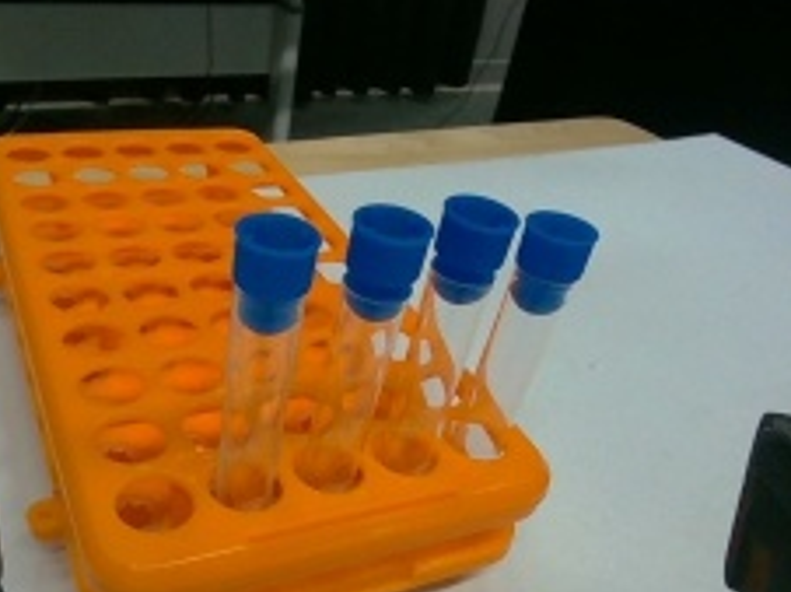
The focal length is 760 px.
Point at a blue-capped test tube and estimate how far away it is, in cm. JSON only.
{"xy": [278, 243], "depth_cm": 13.9}
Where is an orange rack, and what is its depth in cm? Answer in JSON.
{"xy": [117, 204], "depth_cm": 29.7}
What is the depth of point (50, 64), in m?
1.581
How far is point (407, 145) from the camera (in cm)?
56.5
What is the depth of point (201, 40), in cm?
169.3
